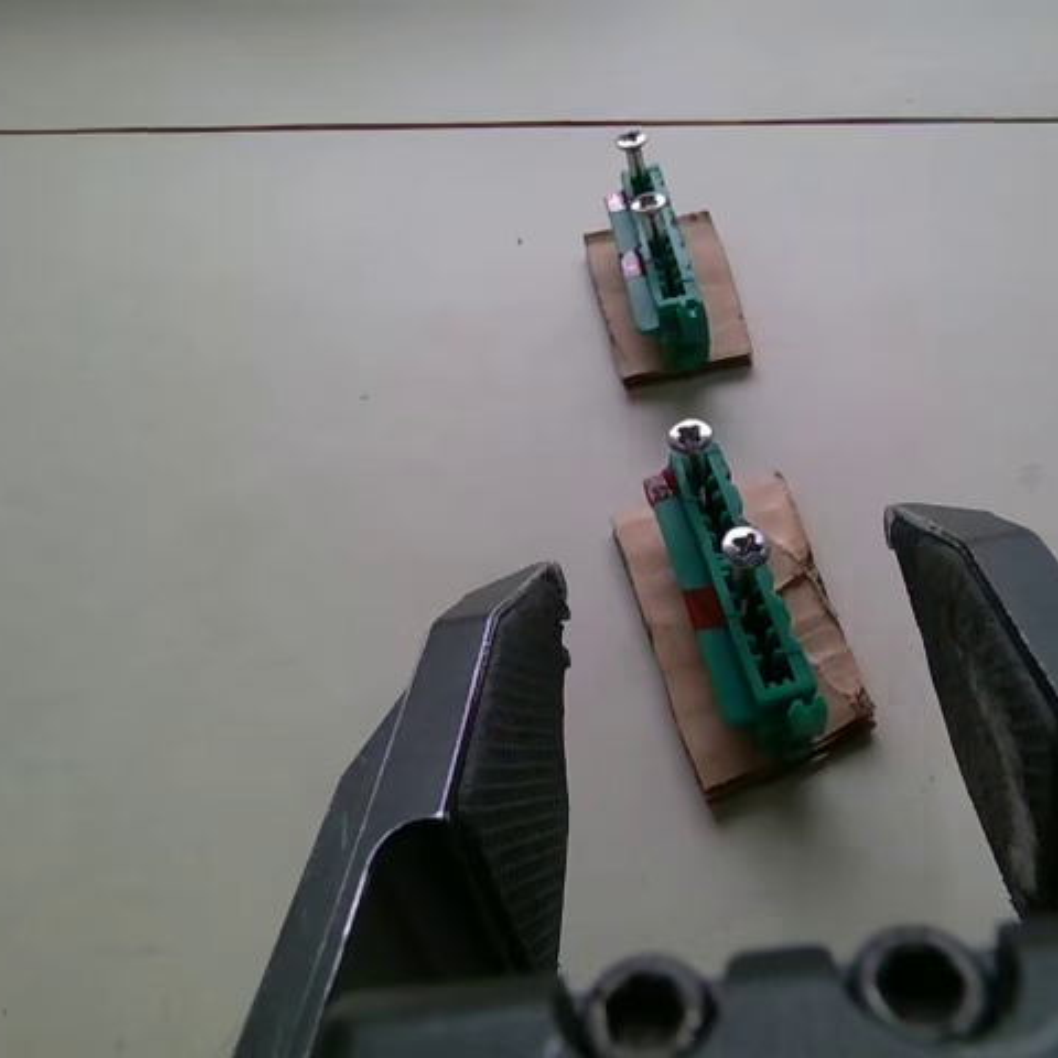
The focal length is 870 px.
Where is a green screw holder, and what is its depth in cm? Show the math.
Position in the image: (761, 673)
Edge pixels: (672, 432), (791, 757)
Apparent span = √((791 - 672)² + (757 - 432)²) = 346 px
Real span ≈ 4.8 cm
Distance = focal length × real span / apparent span = 870 × 4.8 / 346 = 12.1 cm
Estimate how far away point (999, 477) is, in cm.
14.5
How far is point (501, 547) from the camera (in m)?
0.154
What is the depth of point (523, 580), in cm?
8.9
